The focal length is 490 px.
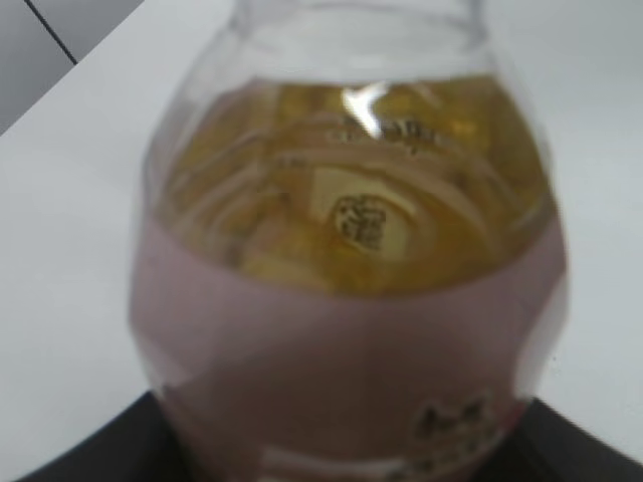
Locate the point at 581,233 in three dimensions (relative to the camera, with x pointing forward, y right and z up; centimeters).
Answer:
(21.4, 11.1, -0.4)

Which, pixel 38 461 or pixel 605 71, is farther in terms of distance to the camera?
pixel 605 71

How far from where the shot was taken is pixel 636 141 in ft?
0.772

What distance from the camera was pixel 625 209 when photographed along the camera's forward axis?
216 mm

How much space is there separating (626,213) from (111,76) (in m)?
0.351

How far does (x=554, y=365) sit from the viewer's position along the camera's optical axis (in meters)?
0.186

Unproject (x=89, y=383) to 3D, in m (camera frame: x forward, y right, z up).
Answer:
(0.231, -0.107, -0.073)

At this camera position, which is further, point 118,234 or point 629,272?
point 118,234

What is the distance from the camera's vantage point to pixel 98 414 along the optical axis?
0.724ft

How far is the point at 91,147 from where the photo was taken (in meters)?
0.334

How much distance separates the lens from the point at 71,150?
0.338 m

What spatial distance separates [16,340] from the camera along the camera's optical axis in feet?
0.838

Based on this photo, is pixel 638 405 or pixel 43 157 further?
pixel 43 157

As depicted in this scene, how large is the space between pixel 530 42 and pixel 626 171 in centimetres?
10.5

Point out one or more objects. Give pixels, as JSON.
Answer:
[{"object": "bottle", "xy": [352, 301]}]

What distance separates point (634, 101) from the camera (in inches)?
9.80

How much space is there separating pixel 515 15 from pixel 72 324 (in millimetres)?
310

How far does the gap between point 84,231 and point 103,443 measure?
0.785ft
